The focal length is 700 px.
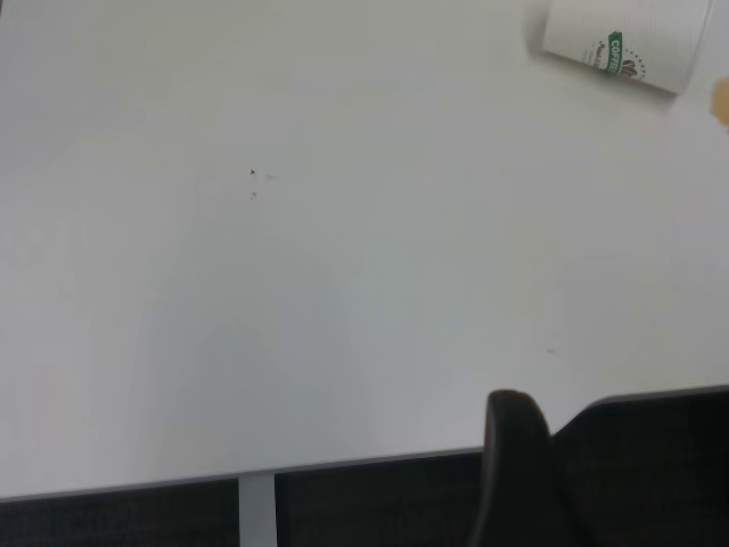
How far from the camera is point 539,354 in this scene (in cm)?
49.9

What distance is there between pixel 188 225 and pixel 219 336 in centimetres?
9.8

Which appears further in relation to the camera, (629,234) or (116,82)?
(116,82)

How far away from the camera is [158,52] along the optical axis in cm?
61.4

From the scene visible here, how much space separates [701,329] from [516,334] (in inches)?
5.20

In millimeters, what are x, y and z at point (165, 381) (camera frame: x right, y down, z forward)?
(-145, 70, 491)

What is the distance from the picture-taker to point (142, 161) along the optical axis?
1.860 feet

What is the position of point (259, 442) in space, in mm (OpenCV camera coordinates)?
(-77, 109, 473)

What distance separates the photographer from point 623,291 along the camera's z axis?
52.0cm

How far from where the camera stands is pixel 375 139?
0.58 m

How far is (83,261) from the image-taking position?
1.737 feet

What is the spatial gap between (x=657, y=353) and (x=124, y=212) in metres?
0.41

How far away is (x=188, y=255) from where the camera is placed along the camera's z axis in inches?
20.93

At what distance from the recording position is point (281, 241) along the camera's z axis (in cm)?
53.7

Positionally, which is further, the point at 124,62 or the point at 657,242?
the point at 124,62

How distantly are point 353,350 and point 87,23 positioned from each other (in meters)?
0.39

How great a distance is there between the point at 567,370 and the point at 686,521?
0.96m

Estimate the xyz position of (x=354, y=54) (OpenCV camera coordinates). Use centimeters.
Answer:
(-1.5, -19.9, 61.3)

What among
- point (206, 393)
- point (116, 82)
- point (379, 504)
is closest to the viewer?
point (206, 393)

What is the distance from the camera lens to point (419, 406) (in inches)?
19.05

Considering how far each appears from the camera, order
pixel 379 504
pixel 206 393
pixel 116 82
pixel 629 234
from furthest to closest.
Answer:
1. pixel 379 504
2. pixel 116 82
3. pixel 629 234
4. pixel 206 393

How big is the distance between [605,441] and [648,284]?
2.921ft
